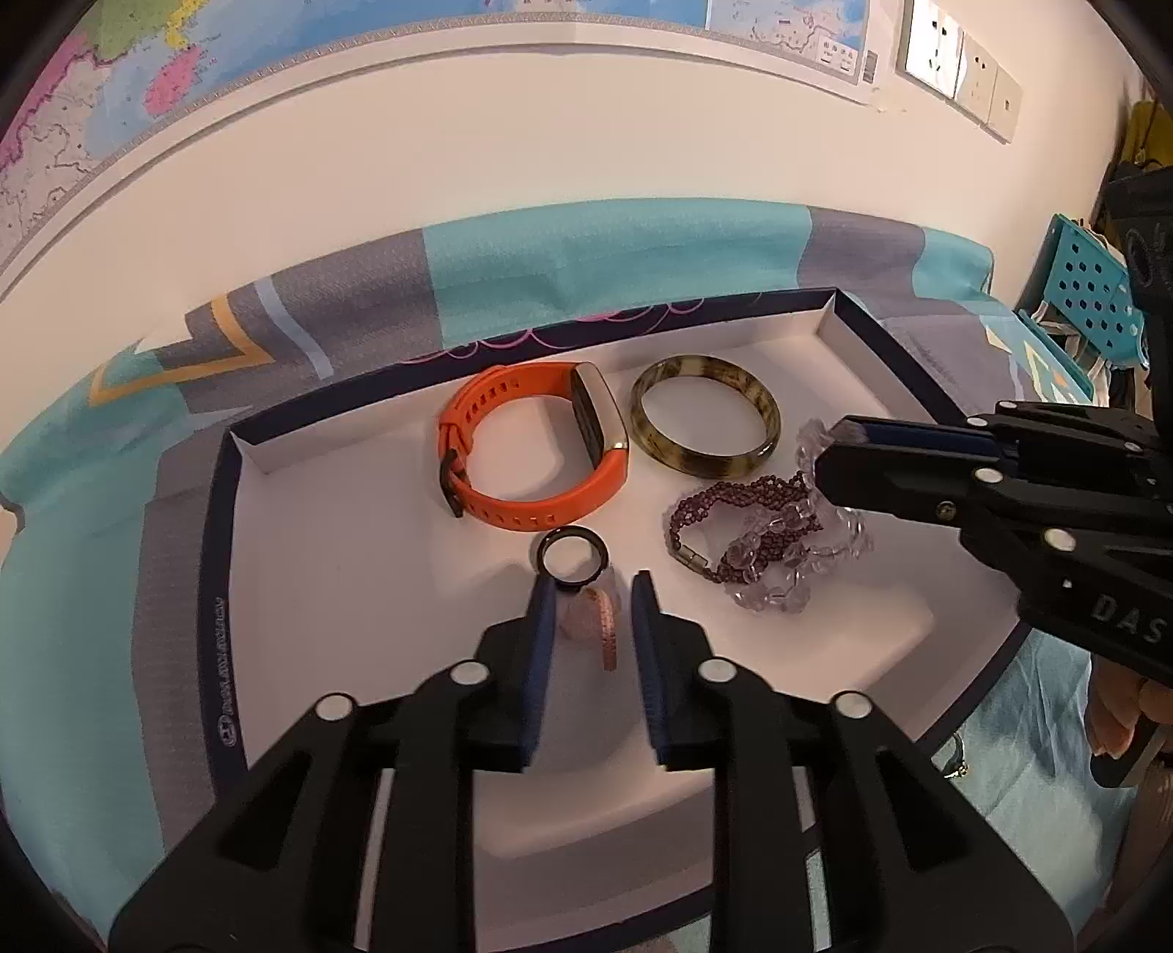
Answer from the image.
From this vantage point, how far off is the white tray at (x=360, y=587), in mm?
129
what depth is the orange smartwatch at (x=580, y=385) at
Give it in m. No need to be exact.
0.16
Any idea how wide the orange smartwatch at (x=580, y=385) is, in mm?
62
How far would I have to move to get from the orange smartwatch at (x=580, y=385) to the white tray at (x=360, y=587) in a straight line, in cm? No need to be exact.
10
